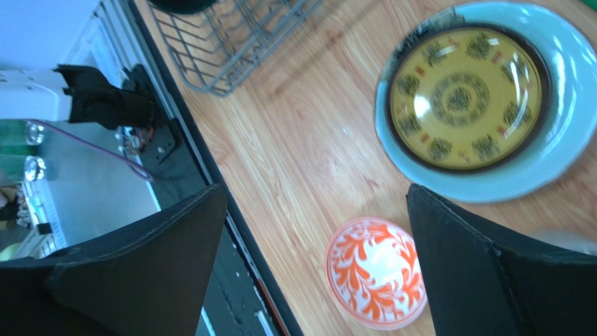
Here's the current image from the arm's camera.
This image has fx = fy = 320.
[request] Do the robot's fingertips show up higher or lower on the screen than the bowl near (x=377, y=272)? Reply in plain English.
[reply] The robot's fingertips are higher in the picture.
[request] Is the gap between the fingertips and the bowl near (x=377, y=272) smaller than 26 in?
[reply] Yes
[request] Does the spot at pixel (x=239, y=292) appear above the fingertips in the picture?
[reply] No.
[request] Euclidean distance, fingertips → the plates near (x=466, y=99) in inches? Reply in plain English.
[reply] Approximately 9.6 in.
